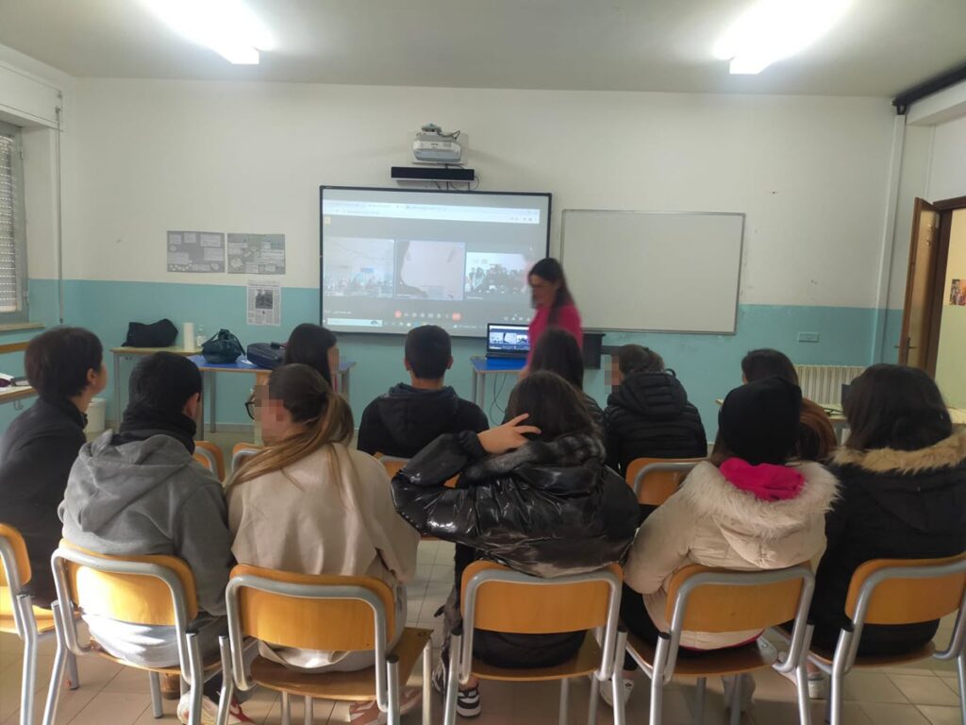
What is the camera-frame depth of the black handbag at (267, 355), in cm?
427.3
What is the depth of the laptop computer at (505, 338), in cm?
488.7
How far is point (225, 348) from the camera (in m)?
4.363
